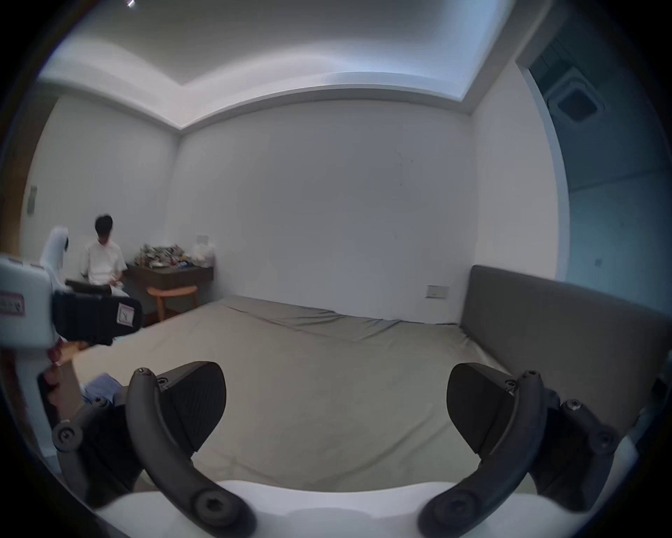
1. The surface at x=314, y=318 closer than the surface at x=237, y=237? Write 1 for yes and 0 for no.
1
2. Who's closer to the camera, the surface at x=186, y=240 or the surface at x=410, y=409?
The nearer one is the surface at x=410, y=409.
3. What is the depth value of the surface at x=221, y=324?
Around 3.5 ft.
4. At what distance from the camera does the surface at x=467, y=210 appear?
I'd say 4.3 ft.
